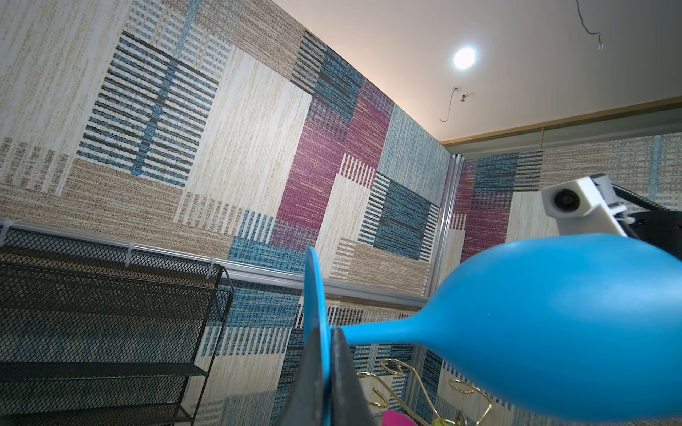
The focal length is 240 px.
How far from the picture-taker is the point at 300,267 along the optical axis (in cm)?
63.4

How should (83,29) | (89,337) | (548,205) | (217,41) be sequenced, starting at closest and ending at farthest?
(548,205), (83,29), (89,337), (217,41)

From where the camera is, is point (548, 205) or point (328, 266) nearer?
point (548, 205)

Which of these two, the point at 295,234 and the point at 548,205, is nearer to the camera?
the point at 548,205

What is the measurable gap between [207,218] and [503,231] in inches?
35.54

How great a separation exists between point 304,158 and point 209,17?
0.324 m

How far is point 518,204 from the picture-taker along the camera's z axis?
2.595ft

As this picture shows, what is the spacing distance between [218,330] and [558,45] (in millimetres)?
2416

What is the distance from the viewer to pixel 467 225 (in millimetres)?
907

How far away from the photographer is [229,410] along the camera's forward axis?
552 millimetres

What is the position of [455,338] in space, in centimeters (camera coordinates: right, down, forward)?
(5.8, 5.6, 10.8)

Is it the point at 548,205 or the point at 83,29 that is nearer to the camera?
the point at 548,205

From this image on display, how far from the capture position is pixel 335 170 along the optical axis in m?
0.663

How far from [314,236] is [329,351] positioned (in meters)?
0.569

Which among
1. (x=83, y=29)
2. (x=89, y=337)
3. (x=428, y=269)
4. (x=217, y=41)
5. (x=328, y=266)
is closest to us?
(x=83, y=29)

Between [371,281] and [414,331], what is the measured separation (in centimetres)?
69.9

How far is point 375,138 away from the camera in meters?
0.733

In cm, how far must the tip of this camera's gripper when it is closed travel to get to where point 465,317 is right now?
6.5

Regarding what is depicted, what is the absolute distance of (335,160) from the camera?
2.164 ft

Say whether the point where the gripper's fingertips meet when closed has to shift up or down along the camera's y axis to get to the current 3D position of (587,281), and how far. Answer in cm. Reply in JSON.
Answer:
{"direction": "up", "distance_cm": 2.2}

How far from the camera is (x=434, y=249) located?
3.128 feet

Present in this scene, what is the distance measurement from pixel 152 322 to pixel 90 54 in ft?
1.479

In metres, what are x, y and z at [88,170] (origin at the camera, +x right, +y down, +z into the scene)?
(-0.398, -0.055, 0.397)

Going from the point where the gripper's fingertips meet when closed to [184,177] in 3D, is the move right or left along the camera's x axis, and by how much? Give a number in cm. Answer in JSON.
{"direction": "left", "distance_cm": 28.1}

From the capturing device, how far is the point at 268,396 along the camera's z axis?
605mm

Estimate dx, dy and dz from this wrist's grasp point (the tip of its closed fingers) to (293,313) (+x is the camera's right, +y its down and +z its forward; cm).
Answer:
(-8.9, 21.6, 54.1)

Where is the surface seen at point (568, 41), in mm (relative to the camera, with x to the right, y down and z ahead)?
(1563, -994, 1541)
